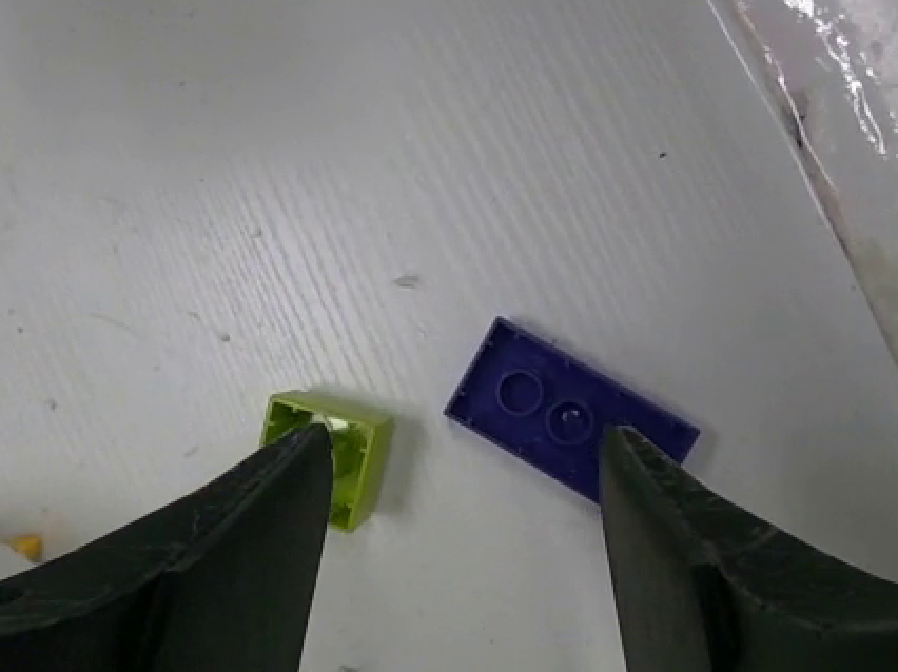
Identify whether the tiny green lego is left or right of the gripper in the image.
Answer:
left
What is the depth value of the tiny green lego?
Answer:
around 23.3 centimeters
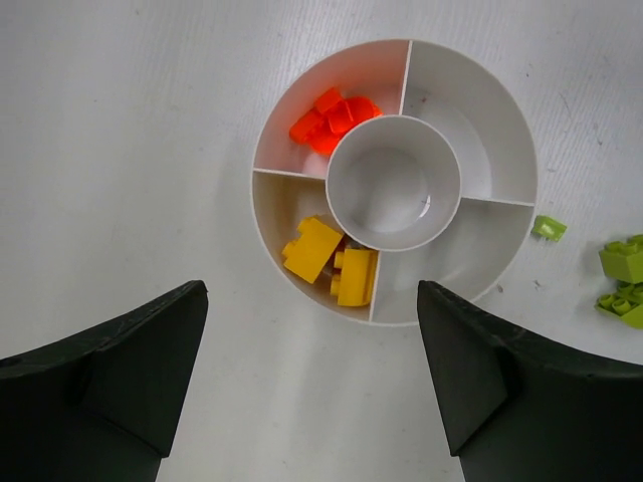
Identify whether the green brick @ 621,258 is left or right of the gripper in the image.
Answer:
right
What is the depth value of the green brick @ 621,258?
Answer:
around 25.8 centimeters
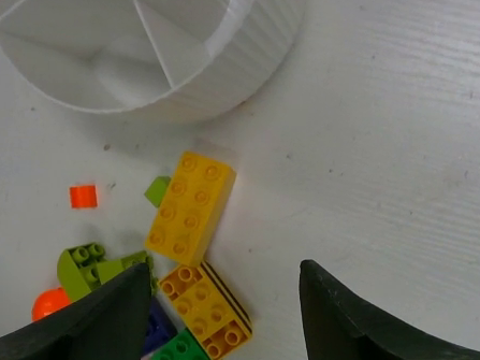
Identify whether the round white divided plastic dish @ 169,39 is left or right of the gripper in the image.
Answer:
left
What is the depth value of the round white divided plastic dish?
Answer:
around 17.8 centimeters
